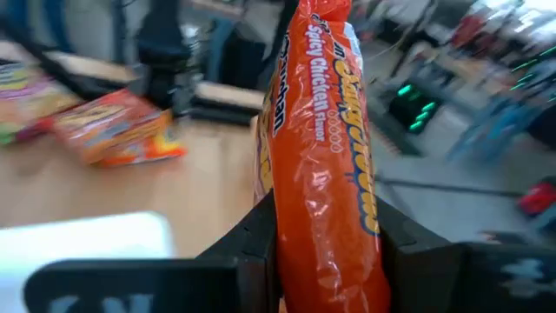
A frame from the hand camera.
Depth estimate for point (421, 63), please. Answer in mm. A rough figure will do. Approximately 3815mm.
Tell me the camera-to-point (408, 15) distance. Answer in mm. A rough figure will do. Approximately 4033mm.
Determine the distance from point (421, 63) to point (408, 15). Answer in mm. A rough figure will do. Approximately 807mm.
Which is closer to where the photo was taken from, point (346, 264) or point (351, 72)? Point (346, 264).
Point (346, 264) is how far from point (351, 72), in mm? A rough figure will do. Approximately 61mm.
